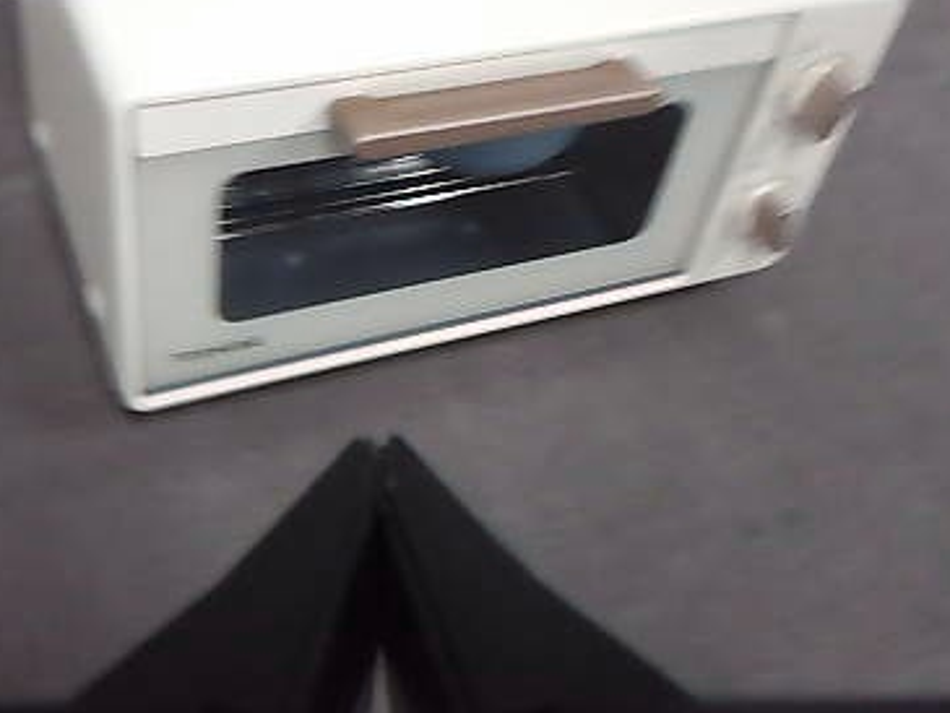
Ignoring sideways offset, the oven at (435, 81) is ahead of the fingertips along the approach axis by 34 centimetres.
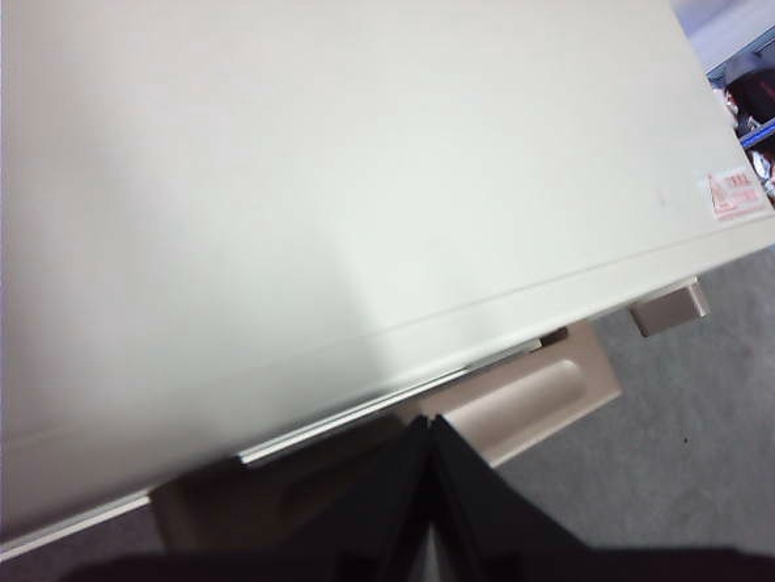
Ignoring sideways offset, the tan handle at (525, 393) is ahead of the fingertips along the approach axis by 4 centimetres.
